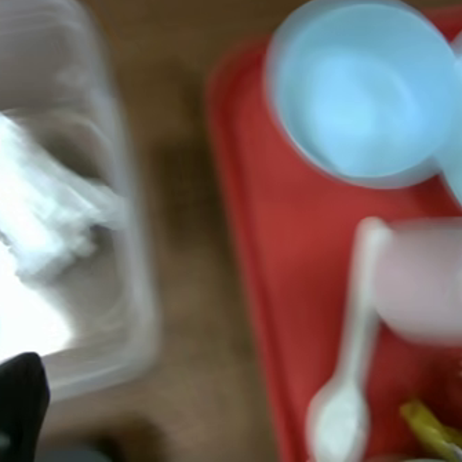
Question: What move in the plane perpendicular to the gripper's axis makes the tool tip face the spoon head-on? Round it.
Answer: Shift 5 centimetres right and 16 centimetres down.

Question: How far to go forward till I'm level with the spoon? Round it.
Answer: 13 centimetres or so.

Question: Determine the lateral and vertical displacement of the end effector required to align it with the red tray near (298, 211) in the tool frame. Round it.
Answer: You'd move 2 centimetres right and 6 centimetres down.

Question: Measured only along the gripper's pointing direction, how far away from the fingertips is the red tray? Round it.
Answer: Estimated 20 centimetres.

